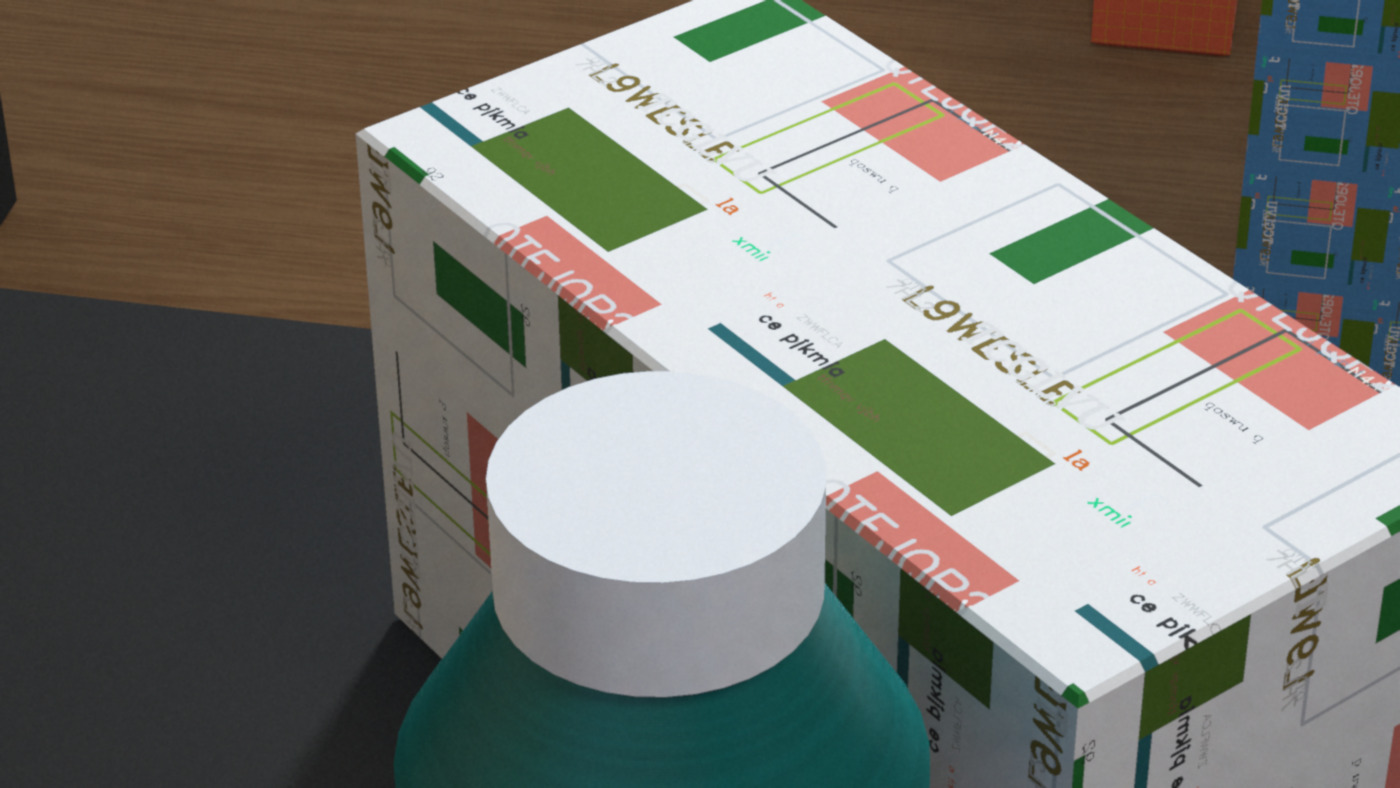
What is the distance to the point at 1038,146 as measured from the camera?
73.63 inches

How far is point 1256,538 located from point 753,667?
0.070m

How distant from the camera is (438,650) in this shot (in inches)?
17.50

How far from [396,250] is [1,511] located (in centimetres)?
9.3

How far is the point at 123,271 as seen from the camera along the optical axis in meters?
1.781

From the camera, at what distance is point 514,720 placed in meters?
0.302

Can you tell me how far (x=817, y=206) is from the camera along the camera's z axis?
0.392m

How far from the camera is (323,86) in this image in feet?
6.320

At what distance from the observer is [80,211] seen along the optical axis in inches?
71.91

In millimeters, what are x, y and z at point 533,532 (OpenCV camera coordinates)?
(-14, 12, 293)

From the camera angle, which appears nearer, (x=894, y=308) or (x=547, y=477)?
(x=547, y=477)

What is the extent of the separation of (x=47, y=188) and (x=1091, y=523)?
1555 millimetres

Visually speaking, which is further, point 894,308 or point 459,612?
point 459,612

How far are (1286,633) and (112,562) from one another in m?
0.184

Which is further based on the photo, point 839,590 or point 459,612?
point 459,612

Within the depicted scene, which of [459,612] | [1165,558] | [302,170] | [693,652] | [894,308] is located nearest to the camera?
[693,652]

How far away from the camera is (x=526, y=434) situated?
0.304 m

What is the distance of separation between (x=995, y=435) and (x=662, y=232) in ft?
0.171

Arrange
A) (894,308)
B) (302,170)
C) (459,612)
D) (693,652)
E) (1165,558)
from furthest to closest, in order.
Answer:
(302,170) > (459,612) > (894,308) > (1165,558) > (693,652)

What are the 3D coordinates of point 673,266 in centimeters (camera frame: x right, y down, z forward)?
(-0.3, -1.4, 38.2)

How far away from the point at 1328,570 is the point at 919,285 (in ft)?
0.204

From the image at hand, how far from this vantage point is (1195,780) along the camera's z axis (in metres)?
0.344

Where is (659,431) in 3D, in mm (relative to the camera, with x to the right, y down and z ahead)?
(-4, 3, 304)
